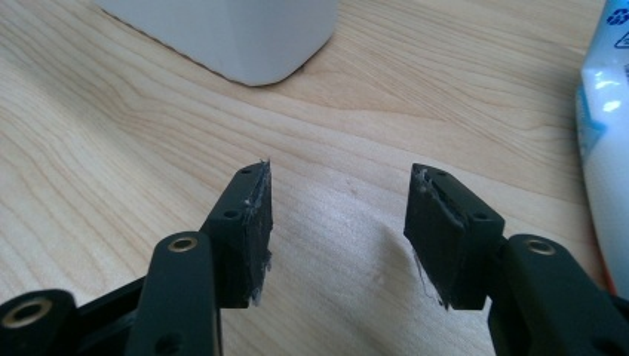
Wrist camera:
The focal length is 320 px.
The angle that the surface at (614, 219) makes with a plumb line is 2 degrees.
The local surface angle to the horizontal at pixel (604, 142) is 63 degrees.
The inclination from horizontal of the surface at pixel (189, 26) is 89 degrees.
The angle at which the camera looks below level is 59 degrees.
